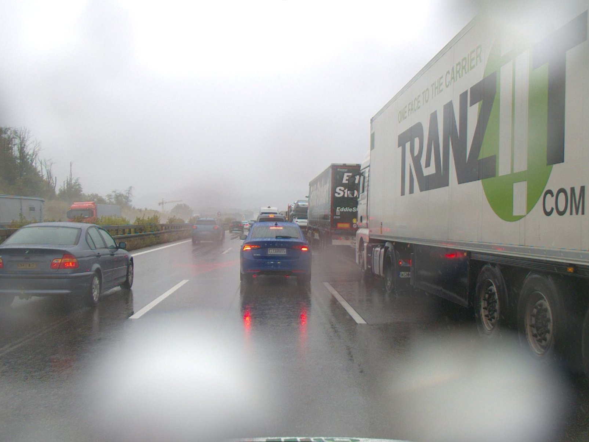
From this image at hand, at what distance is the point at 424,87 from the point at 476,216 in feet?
11.1

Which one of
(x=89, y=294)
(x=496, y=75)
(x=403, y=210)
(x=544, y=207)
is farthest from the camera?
(x=403, y=210)

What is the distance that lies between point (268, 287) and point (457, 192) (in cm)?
645

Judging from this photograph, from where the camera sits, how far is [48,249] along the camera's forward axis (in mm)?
9152

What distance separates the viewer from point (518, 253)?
6.29 meters

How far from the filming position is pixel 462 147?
8131 millimetres

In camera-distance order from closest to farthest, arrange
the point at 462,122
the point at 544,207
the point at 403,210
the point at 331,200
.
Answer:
the point at 544,207 → the point at 462,122 → the point at 403,210 → the point at 331,200

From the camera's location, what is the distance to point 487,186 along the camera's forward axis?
728cm

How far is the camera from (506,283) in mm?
6813

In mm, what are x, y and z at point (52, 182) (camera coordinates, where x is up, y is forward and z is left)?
(578, 9226, 3791)

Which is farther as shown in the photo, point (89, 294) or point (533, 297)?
point (89, 294)

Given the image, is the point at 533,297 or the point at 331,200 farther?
the point at 331,200

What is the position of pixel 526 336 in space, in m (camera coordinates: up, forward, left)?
(-1.01, 5.52, -2.13)

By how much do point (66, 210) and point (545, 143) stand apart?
6951 mm

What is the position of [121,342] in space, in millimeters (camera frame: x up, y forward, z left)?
(-1439, 7345, 2147)

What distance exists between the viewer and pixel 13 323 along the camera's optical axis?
894 centimetres

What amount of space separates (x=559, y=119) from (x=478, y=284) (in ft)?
7.09

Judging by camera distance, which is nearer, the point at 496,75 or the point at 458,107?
the point at 496,75

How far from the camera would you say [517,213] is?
632 cm

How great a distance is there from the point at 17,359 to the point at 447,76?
7.63 meters

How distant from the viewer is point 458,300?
748 cm

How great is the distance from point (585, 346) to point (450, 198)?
161 inches

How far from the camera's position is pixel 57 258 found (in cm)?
921
